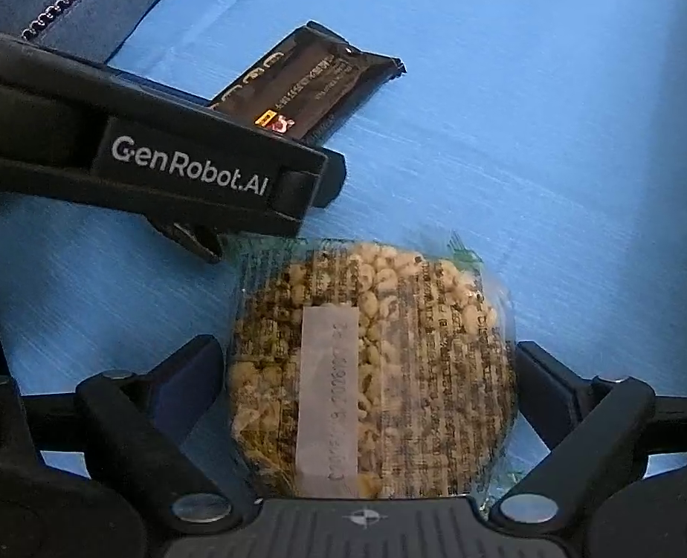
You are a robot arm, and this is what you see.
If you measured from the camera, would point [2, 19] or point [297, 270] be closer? Point [297, 270], I think.
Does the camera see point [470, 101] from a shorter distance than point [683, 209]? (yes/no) No
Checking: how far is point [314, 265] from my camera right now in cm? The depth is 13.3 centimetres.
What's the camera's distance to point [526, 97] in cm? I'd estimate 22.0 centimetres.
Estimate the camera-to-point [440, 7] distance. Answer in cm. Its depth is about 25.0 centimetres.
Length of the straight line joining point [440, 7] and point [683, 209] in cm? Looks like 15.3 centimetres.
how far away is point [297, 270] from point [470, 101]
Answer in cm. It comes to 13.0 centimetres.
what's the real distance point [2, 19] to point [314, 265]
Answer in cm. Around 19.3 centimetres, point to point.
